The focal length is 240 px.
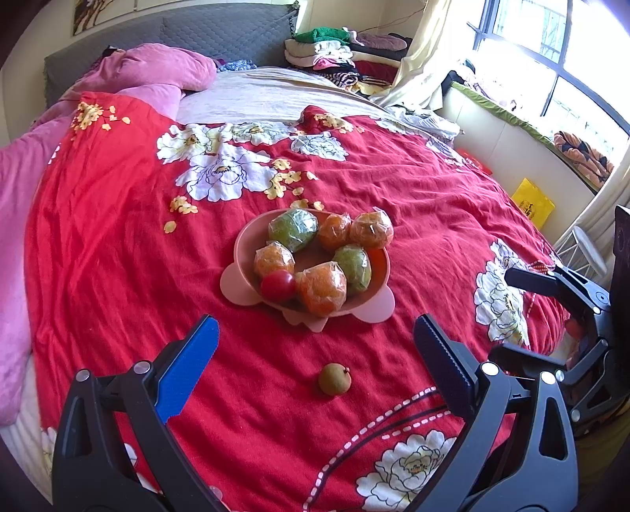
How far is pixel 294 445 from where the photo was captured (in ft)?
0.452

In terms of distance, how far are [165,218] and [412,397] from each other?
0.324 meters

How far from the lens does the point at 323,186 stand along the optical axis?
329 millimetres

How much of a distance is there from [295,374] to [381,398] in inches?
2.95

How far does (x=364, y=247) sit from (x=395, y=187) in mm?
172

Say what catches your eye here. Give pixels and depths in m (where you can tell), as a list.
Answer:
- yellow bag [530, 201]
- red quilt [117, 256]: 0.210 m
- red tomato [277, 284]: 0.199 m
- window ledge [512, 119]
- pink bowl [243, 237]: 0.245 m

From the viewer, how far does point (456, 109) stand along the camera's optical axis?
1.445 meters

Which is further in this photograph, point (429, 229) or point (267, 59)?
point (267, 59)

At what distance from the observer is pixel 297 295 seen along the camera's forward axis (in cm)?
19.7

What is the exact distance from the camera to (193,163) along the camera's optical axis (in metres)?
0.340

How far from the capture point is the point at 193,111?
0.576m

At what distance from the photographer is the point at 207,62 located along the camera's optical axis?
680 millimetres

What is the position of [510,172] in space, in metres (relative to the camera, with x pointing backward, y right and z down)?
(-1.212, 1.368, -0.553)

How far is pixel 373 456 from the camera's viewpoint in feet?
0.443

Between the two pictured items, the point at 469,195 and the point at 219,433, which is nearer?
the point at 219,433

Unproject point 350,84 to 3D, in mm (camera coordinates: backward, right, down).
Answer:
(-1344, 244, -1135)

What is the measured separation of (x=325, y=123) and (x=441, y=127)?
119.8 cm

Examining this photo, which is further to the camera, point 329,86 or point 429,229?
point 329,86
